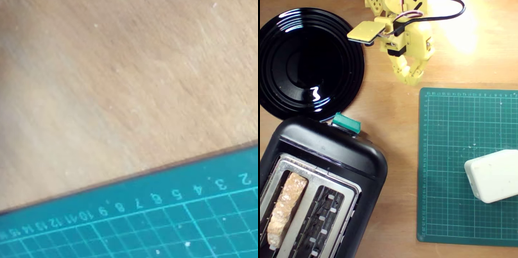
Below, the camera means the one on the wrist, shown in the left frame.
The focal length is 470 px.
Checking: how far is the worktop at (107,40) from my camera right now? I'd say 28.1 cm.
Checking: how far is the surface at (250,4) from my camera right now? I'd say 25.4 cm.
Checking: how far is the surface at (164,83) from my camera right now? I'd say 28.6 cm.
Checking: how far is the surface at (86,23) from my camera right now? I'd say 27.9 cm.
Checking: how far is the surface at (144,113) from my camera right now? I'd say 29.9 cm.
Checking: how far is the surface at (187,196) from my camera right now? I'd say 31.8 cm.
